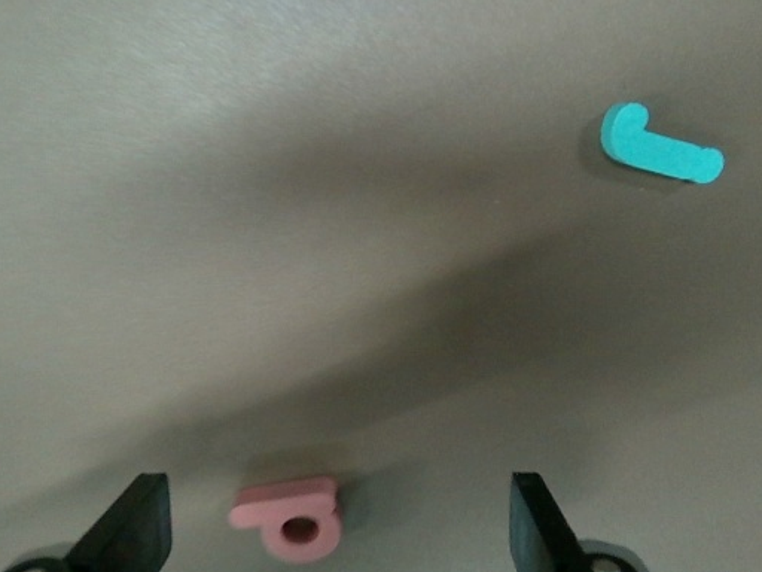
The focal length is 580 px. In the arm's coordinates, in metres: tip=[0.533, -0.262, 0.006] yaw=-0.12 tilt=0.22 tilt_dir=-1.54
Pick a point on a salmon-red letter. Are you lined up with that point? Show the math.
Salmon-red letter: at (293, 517)
Where the gripper would land: (342, 458)
Error right in the image ≈ -0.016 m
Error up in the image ≈ -0.020 m
Image right, in the arm's axes = (cos(yaw), sin(yaw)) = (cos(-0.12), sin(-0.12)) = (0.993, -0.120)
Image up, in the arm's axes = (-sin(yaw), cos(yaw)) = (0.120, 0.993)
Move = error right · image right + error up · image up = -0.016 · (0.993, -0.120) + (-0.020) · (0.120, 0.993) = (-0.018, -0.018) m
Target = tip + move = (0.533, -0.262) + (-0.018, -0.018) = (0.515, -0.280) m
Length of the move = √((-0.018)² + (-0.018)²) = 0.025 m
Lined up (within 0.02 m)? 0.025 ≥ 0.02, so no
